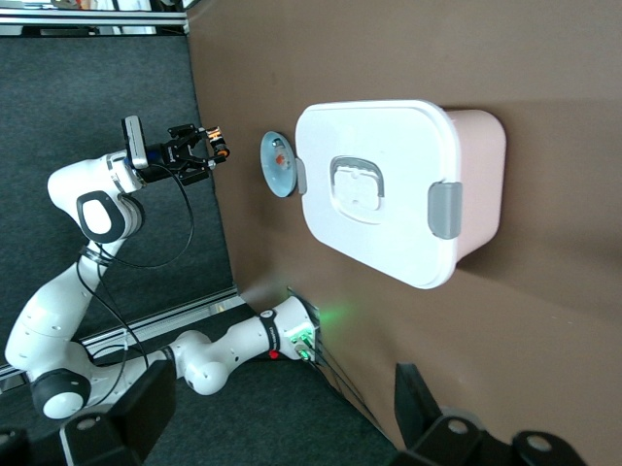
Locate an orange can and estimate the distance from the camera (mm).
not in view
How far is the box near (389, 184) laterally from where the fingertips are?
111 millimeters right
